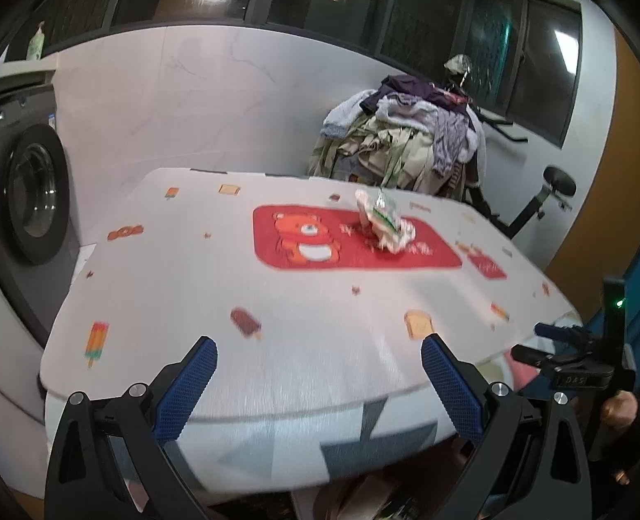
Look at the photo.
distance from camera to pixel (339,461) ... 15.6 cm
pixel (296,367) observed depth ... 21.5 cm
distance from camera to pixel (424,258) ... 41.3 cm
